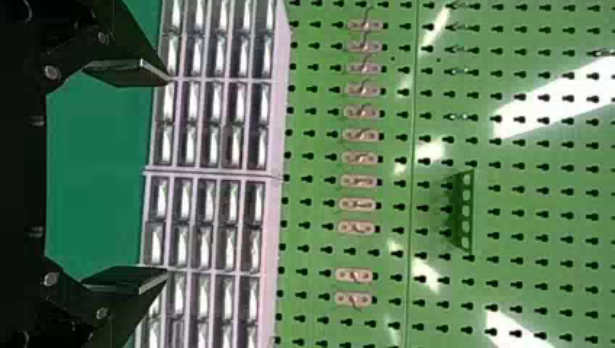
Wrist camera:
(1) Estimate depth: the green bracket at (466, 210). Answer in a sentence.
Solution: The distance between the camera and the green bracket at (466, 210) comes out to 64 cm.
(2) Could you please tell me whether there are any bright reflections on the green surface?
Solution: Yes, there are bright white streaks of reflected light on the green surface.
(3) distance from camera to the point at (511, 135)? Answer in a sentence.
Solution: The distance from the camera to the point at (511, 135) is 66 cm.
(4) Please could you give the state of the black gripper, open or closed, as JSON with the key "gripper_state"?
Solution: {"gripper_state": "open"}
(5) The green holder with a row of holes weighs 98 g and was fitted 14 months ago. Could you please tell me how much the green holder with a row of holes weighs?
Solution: The green holder weighs 98 g.
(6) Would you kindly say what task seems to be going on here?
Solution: Possibly handling parts at a pegboard
(7) I need to know which of the point at (311, 176) and the point at (470, 245) is farther from the camera. Answer in a sentence.
Solution: In this photo, of the point at (311, 176) and the point at (470, 245), the more distant one is the point at (311, 176).
(8) In terms of distance to the camera, which is greater: the point at (385, 258) or the point at (253, 138)? Answer in a sentence.
Solution: Of the pair the point at (385, 258) and the point at (253, 138), the one farther out is the point at (385, 258).
